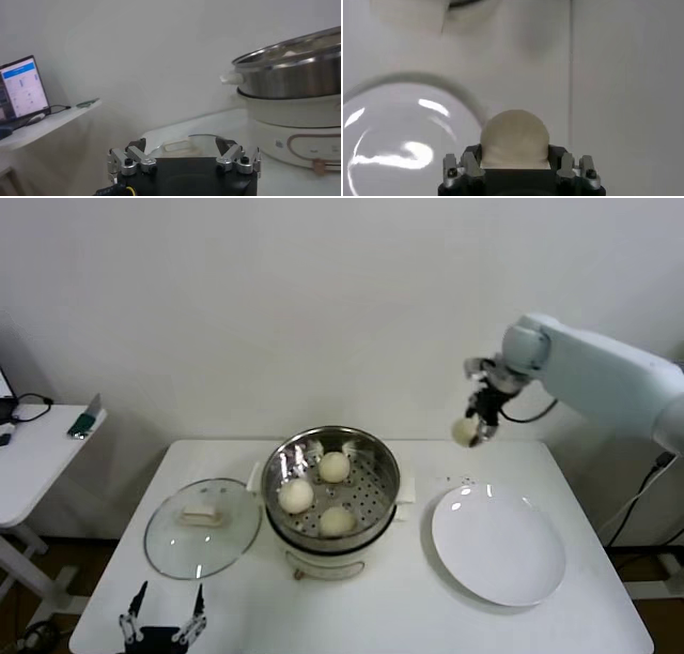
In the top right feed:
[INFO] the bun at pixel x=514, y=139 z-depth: 220 millimetres
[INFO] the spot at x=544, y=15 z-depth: 483 millimetres
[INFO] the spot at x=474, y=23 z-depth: 444 millimetres
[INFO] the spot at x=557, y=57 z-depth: 489 millimetres
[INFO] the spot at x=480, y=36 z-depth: 447 millimetres
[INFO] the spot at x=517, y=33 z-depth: 467 millimetres
